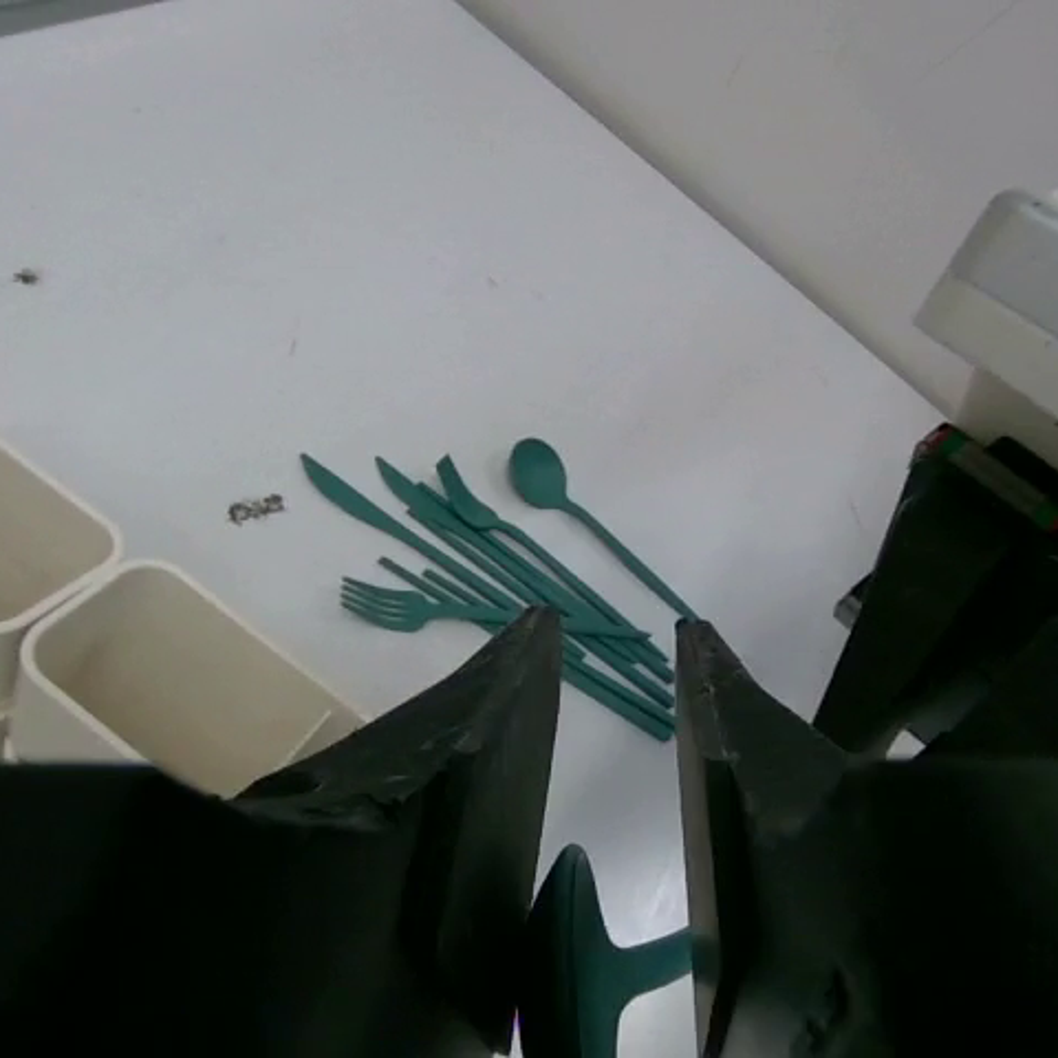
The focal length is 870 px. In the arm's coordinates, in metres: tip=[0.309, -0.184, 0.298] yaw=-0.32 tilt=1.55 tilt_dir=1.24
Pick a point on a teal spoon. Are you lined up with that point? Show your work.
Teal spoon: pixel (468, 508)
Where the gripper would land if lowered vertically: (294, 959)
Offset right in the picture ≈ 0.035 m
Offset up in the picture ≈ 0.244 m
Picture right, in the arm's axes = (cos(yaw), sin(yaw)) = (cos(-0.32), sin(-0.32)) = (0.949, -0.315)
Picture up, in the arm's axes = (-sin(yaw), cos(yaw)) = (0.315, 0.949)
Move = offset right · picture right + offset up · picture up = 0.035 · (0.949, -0.315) + 0.244 · (0.315, 0.949) = (0.110, 0.221) m
Goal = tip + move = (0.309, -0.184) + (0.110, 0.221) = (0.419, 0.037) m
Length of the move = √(0.110² + 0.221²) = 0.247 m
Lined up (within 0.02 m)? 0.247 ≥ 0.02, so no
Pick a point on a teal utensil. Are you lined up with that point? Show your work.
Teal utensil: pixel (538, 468)
Where the gripper would land if lowered vertically: (294, 959)
Offset right in the picture ≈ 0.072 m
Offset up in the picture ≈ 0.286 m
Picture right, in the arm's axes = (cos(yaw), sin(yaw)) = (cos(-0.32), sin(-0.32)) = (0.949, -0.315)
Picture up, in the arm's axes = (-sin(yaw), cos(yaw)) = (0.315, 0.949)
Move = offset right · picture right + offset up · picture up = 0.072 · (0.949, -0.315) + 0.286 · (0.315, 0.949) = (0.158, 0.249) m
Goal = tip + move = (0.309, -0.184) + (0.158, 0.249) = (0.467, 0.065) m
Length of the move = √(0.158² + 0.249²) = 0.295 m
Lined up (within 0.02 m)? 0.295 ≥ 0.02, so no
